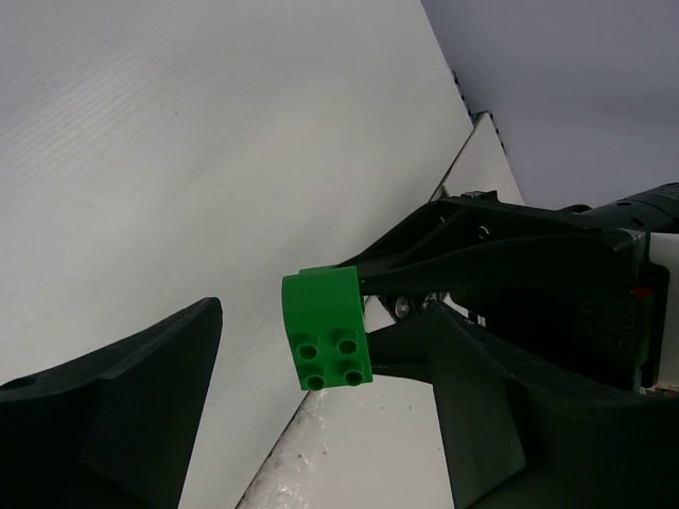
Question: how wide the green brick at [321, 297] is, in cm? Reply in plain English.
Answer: The green brick at [321, 297] measures 3.1 centimeters across.

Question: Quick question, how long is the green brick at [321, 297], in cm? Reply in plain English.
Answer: Tip to tip, the green brick at [321, 297] measures about 5.0 centimeters.

